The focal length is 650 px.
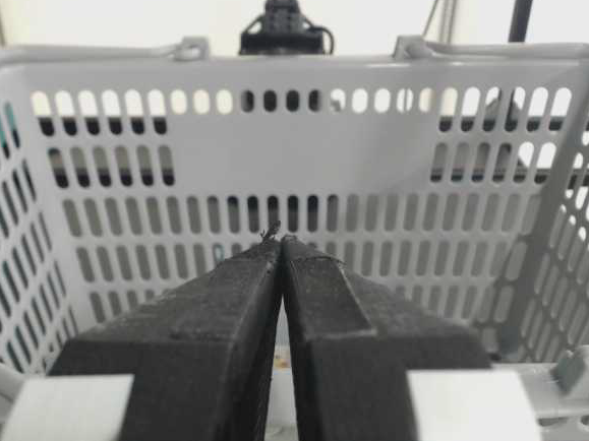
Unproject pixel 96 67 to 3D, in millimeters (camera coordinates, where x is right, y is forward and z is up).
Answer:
(-115, 376, 89)

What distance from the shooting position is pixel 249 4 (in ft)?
3.966

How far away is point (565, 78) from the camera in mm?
399

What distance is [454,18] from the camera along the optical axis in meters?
1.248

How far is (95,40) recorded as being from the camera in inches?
48.97

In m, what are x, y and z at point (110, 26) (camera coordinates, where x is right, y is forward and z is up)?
(-0.350, 1.231, 0.369)

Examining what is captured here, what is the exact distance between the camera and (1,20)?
1.221m

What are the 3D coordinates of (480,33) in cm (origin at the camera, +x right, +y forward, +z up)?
(36.4, 126.5, 36.7)

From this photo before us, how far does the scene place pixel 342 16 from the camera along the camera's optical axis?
1.227 m

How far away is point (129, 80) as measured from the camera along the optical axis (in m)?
0.383

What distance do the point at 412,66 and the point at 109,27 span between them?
98.6 cm

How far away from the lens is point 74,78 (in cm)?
38.0

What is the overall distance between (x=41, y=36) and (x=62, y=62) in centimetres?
96.9

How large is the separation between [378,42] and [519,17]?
0.887ft

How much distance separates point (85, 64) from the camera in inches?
14.75
